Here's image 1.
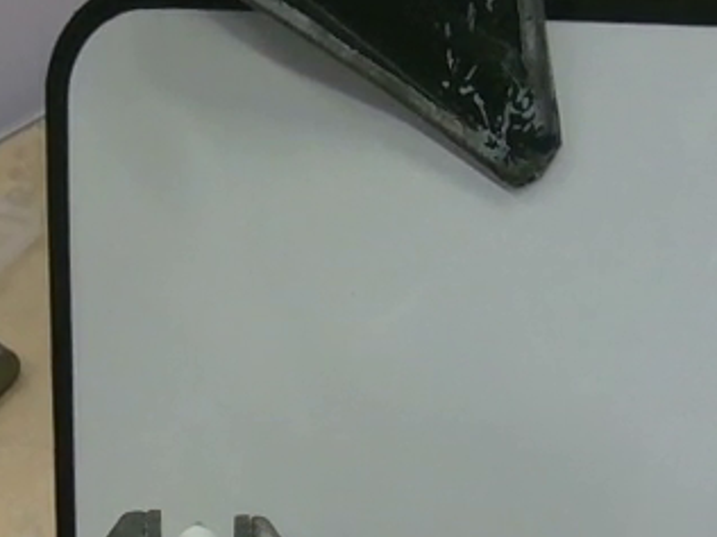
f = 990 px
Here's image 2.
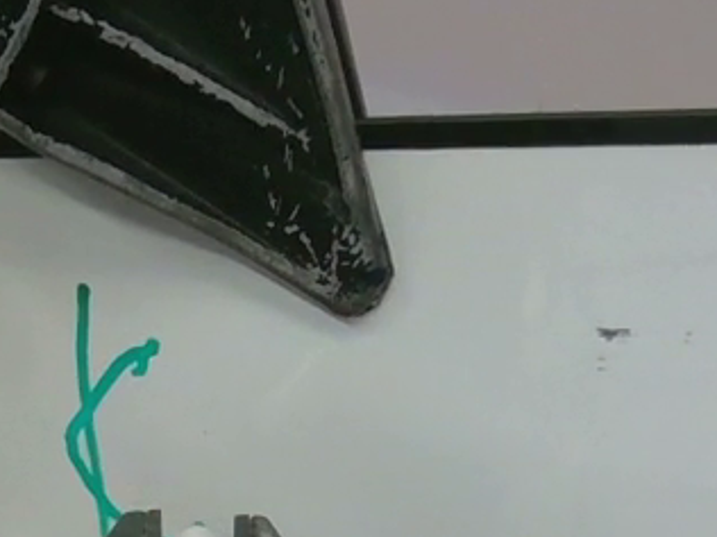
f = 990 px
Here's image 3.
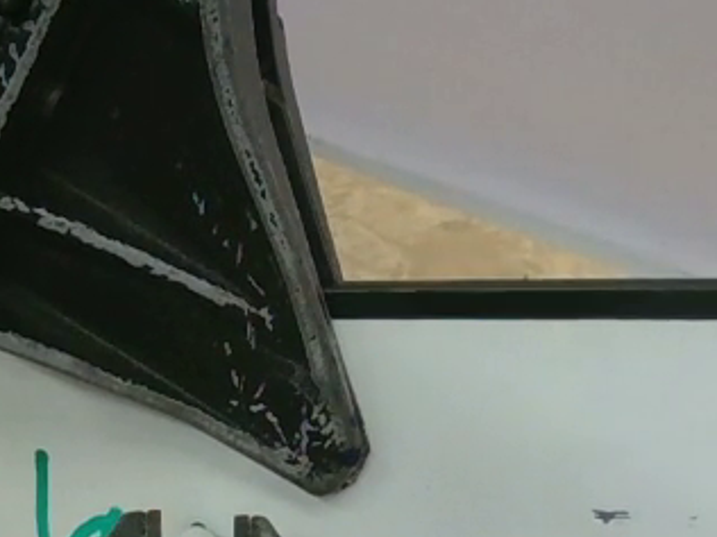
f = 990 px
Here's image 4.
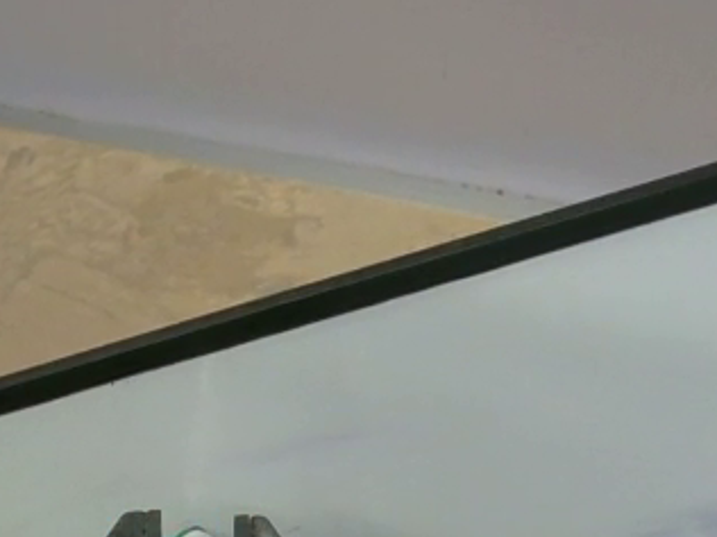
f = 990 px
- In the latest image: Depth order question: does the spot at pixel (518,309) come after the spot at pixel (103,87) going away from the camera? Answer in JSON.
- {"result": false}
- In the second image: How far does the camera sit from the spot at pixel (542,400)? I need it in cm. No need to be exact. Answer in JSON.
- {"result_cm": 19}
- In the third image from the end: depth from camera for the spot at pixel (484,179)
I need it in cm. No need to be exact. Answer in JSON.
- {"result_cm": 19}
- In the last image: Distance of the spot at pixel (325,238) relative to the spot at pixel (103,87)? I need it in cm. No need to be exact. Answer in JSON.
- {"result_cm": 22}
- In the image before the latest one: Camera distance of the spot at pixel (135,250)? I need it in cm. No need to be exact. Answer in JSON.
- {"result_cm": 15}
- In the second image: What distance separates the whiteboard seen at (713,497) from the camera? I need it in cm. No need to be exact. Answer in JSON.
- {"result_cm": 19}
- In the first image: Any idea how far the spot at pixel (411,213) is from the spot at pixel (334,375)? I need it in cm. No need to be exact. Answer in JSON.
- {"result_cm": 4}
